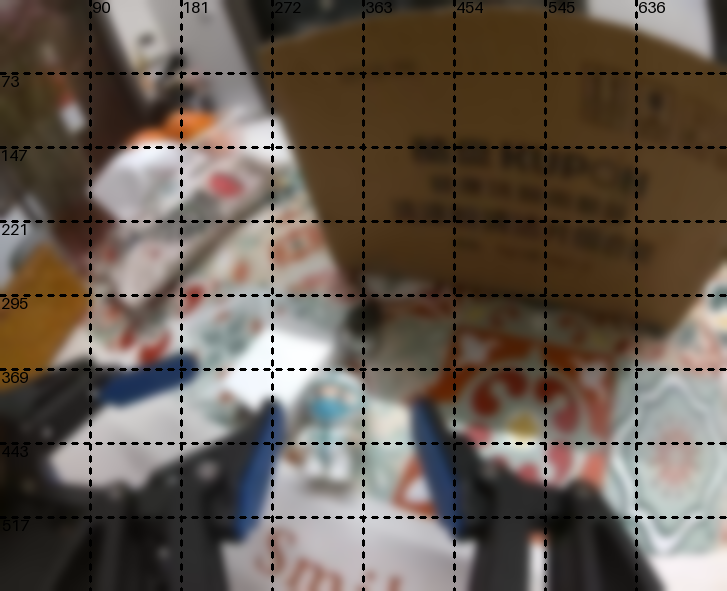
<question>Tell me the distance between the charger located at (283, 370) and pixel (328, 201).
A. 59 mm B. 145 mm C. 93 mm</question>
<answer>C</answer>
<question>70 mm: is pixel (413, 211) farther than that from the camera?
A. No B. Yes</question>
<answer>B</answer>
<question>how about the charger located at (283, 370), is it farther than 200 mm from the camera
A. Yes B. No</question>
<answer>B</answer>
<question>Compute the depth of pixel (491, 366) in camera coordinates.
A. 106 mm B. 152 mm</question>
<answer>B</answer>
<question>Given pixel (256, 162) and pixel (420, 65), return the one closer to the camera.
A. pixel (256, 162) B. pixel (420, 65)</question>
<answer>B</answer>
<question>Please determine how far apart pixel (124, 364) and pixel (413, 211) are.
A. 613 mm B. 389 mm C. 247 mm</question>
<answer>C</answer>
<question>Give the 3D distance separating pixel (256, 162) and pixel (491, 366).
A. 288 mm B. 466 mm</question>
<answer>A</answer>
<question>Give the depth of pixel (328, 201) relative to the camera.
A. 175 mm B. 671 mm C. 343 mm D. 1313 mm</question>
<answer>A</answer>
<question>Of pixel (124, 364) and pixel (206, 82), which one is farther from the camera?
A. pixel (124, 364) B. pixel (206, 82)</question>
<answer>B</answer>
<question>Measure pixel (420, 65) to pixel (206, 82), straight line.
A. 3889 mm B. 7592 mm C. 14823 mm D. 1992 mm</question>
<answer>D</answer>
